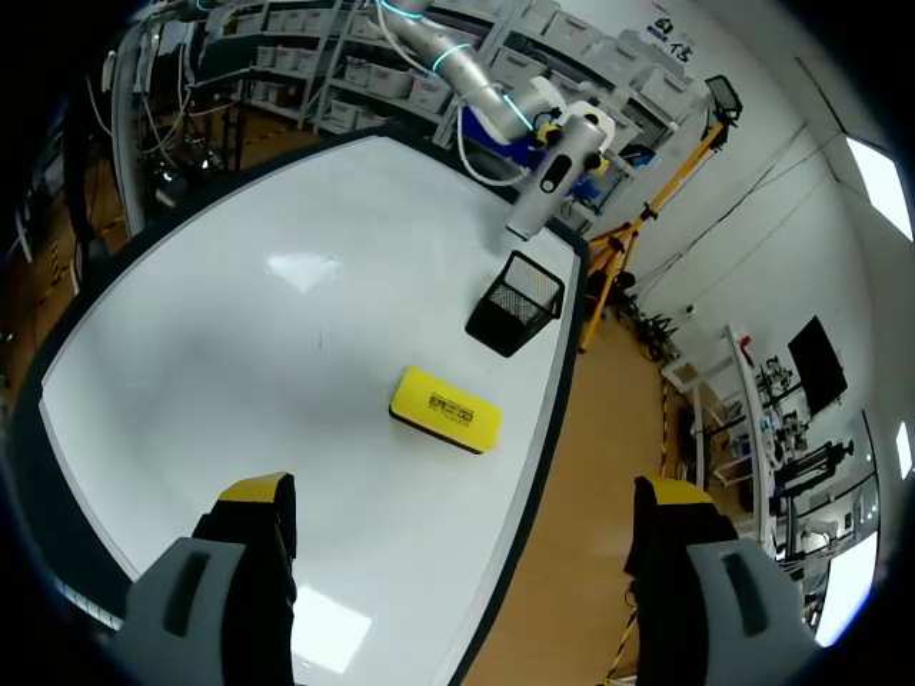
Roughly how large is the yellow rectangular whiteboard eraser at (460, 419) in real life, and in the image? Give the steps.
Actual size ≈ 10.7 cm
Opposite edges: (398, 389), (497, 437)
Size in pixels = √((497 - 398)² + (437 - 389)²) = 110 px
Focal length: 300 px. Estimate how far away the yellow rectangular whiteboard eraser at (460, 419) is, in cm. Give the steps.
Distance = focal length · actual size / size in pixels = 300 · 10.7 / 110 = 29.2 cm
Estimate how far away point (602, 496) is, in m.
1.295
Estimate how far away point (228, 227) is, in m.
0.299
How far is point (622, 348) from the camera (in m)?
2.023
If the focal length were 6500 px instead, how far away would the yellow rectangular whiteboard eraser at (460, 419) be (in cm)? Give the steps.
Distance = focal length · actual size / size in pixels = 6500 · 10.7 / 110 = 632.3 cm
